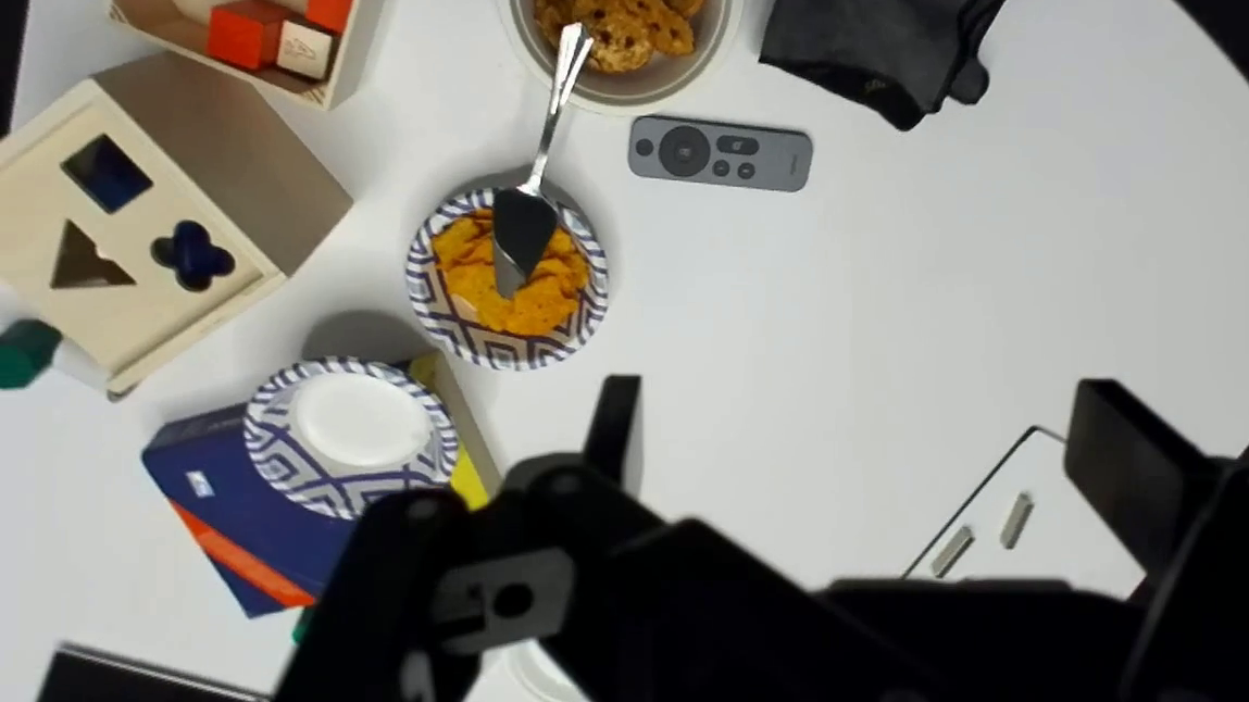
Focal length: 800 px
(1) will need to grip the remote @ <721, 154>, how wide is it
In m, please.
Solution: The remote @ <721, 154>: about 0.046 m.
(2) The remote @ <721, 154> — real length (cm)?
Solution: Somewhere around 14.0 cm.
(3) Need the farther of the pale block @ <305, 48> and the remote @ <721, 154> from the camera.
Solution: That would be the remote.
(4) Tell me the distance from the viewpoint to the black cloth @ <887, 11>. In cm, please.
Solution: Roughly 55.5 cm.
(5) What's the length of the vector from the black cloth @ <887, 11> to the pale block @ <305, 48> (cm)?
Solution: Estimated: 39.0 cm.
